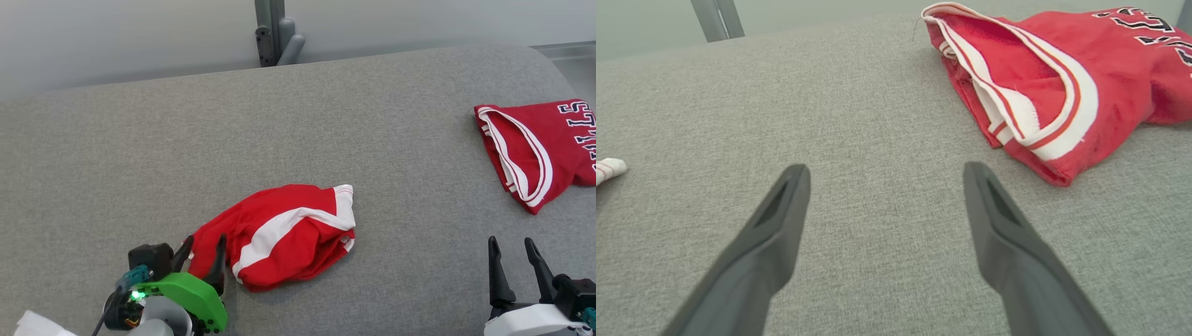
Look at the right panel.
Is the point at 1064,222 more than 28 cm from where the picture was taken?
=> no
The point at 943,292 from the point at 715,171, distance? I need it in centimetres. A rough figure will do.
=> A straight line from the point at 943,292 to the point at 715,171 would be 16 cm long.
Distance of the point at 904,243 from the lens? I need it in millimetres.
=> The distance between the lens and the point at 904,243 is 201 mm.
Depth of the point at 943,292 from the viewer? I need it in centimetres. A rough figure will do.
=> From where the picture was taken, the point at 943,292 is about 18 cm away.
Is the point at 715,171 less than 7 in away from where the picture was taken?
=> no
